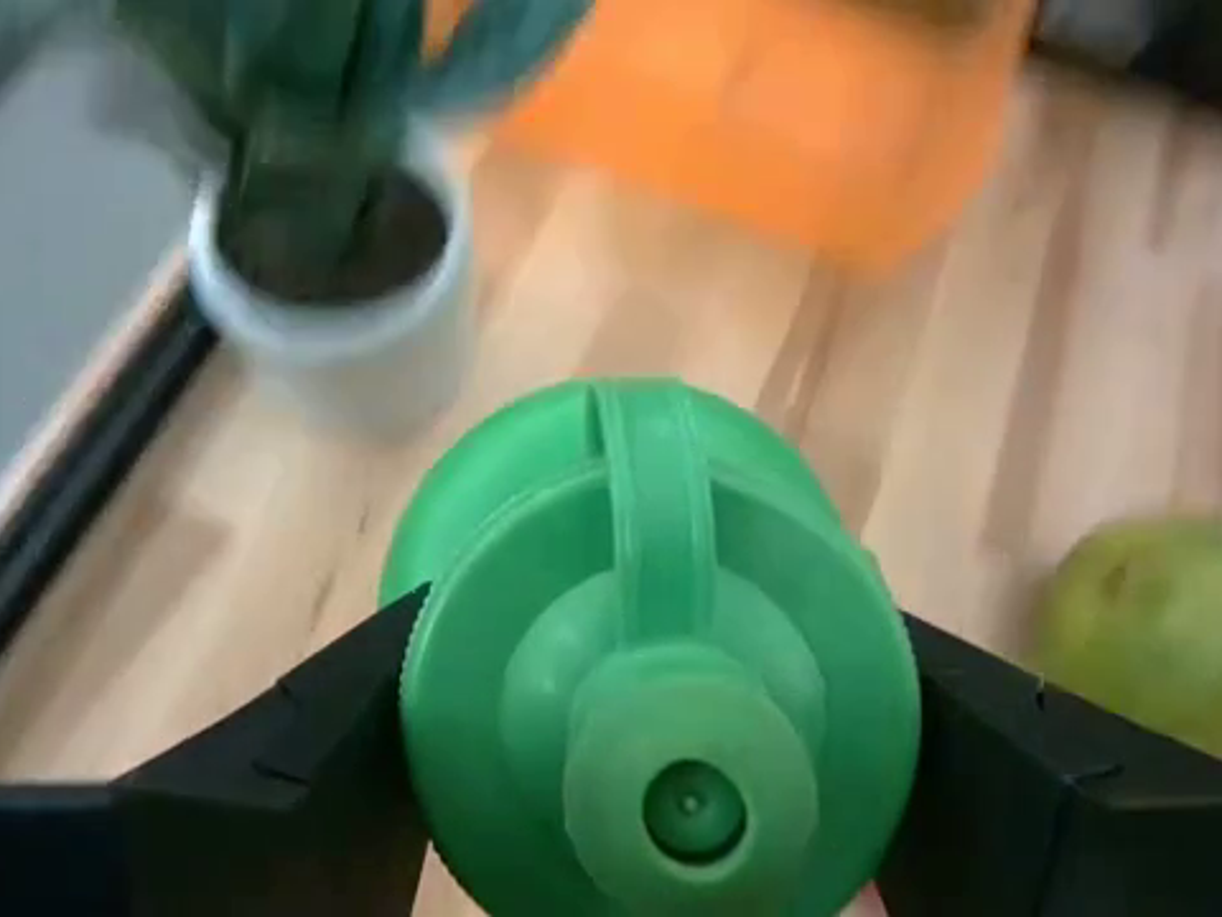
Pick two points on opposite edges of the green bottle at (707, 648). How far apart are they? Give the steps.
True span ≈ 4.5 cm
Edges: (411, 648), (907, 648)
Apparent span = 907 - 411 = 496 px
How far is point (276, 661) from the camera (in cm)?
29.7
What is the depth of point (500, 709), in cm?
7.4
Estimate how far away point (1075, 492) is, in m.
0.343
